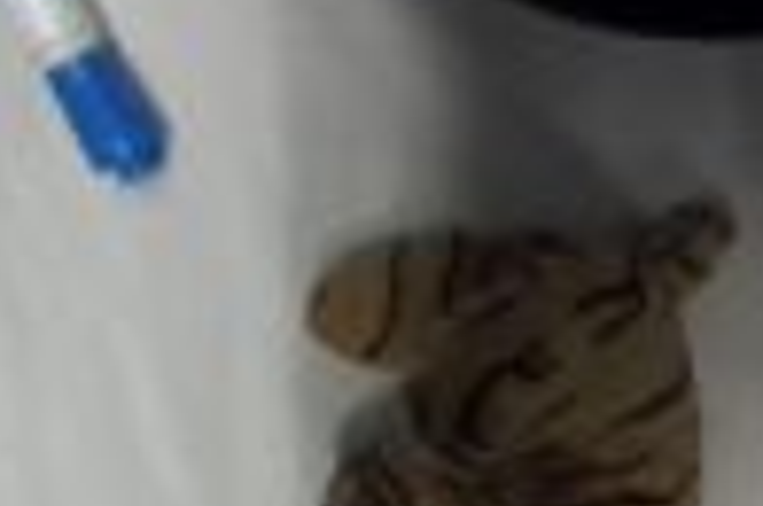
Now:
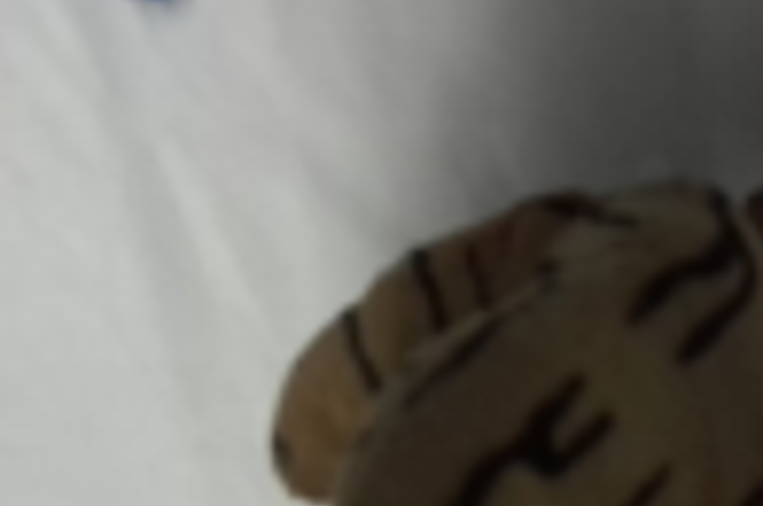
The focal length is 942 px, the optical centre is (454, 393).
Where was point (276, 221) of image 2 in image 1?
[227, 412]
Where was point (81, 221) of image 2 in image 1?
[16, 382]
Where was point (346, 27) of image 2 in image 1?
[328, 237]
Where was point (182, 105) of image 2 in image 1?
[143, 285]
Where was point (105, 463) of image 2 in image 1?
out of view
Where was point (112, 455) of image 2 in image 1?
out of view
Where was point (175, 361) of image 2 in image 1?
out of view
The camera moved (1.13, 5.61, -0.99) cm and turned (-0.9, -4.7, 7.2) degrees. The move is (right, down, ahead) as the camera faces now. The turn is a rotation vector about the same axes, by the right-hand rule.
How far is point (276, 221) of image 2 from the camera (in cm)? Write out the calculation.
Same point in image 1: (227, 412)
Lens distortion: small
Corrected for the turn = (227, 412) rotated by (0.9, 4.7, -7.2) degrees = (310, 420)
Disparity in y = 420 - 221 = 199 px
Pixels from centre = 420 - 393 = 27 px
Depth = (focal length * move down - pixels from centre * move ahead) / disparity = (942 * 5.61 - 27 * (-0.99)) / 199 = (5284.62 - (-26.73)) / 199 = 5311.35 / 199 = 26.7 cm
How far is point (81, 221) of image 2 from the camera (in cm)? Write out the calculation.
Same point in image 1: (16, 382)
Lens distortion: small
Corrected for the turn = (16, 382) rotated by (0.9, 4.7, -7.2) degrees = (108, 416)
Disparity in y = 416 - 221 = 195 px
Pixels from centre = 416 - 393 = 23 px
Depth = (focal length * move down - pixels from centre * move ahead) / disparity = (942 * 5.61 - 23 * (-0.99)) / 195 = (5284.62 - (-22.77)) / 195 = 5307.39 / 195 = 27.2 cm
